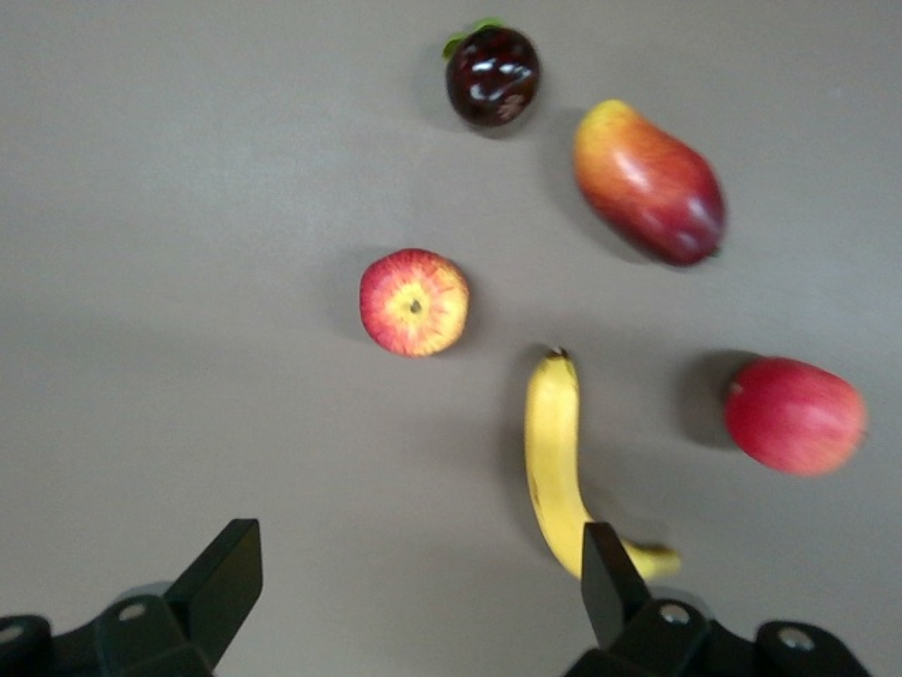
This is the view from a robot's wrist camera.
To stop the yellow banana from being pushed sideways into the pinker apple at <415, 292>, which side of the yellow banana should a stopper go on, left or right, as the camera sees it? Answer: Left.
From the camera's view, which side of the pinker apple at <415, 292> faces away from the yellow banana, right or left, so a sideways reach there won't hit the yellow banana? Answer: Left.
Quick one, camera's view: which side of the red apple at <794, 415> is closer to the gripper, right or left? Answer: Left.
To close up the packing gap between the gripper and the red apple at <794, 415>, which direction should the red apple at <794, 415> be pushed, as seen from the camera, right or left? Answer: Left.
